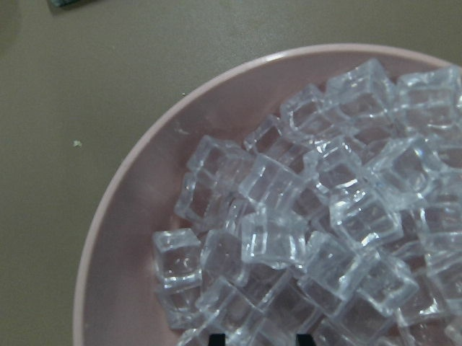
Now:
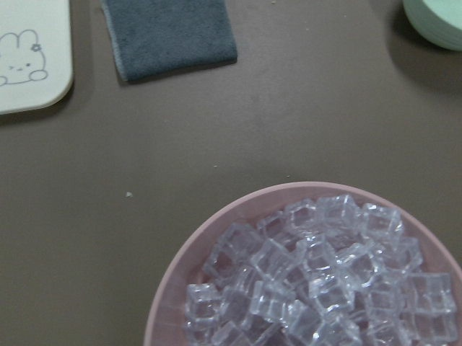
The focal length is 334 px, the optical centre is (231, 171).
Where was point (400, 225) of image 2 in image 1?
[461, 95]
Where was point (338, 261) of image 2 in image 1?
[369, 168]
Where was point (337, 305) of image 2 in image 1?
[376, 235]
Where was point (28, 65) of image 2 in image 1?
out of view
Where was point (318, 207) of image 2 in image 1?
[329, 95]
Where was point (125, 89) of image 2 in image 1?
[60, 16]
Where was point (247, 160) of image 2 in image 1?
hidden
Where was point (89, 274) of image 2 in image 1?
[35, 253]
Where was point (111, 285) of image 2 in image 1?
[65, 262]
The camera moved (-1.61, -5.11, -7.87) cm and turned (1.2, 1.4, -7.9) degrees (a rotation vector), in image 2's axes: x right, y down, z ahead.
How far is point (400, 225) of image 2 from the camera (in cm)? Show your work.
In image 1: (461, 95)
Lens distortion: small
Corrected for the turn = (461, 95) rotated by (-1.2, -1.4, 7.9) degrees = (456, 135)
Disparity in y = 135 - 225 = -90 px
Pixels from centre = 135 - 171 = -36 px
Depth = (focal length · move down - pixels from centre · move ahead) / disparity = (334 · (-5.11) - (-36) · (-7.87)) / (-90) = (-1706.74 - 283.32) / (-90) = -1990.06 / (-90) = 22.1 cm
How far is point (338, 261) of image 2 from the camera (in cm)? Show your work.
In image 1: (369, 168)
Lens distortion: small
Corrected for the turn = (369, 168) rotated by (-1.2, -1.4, 7.9) degrees = (358, 193)
Disparity in y = 193 - 261 = -68 px
Pixels from centre = 193 - 171 = 22 px
Depth = (focal length · move down - pixels from centre · move ahead) / disparity = (334 · (-5.11) - 22 · (-7.87)) / (-68) = (-1706.74 - (-173.14)) / (-68) = -1533.6 / (-68) = 22.6 cm
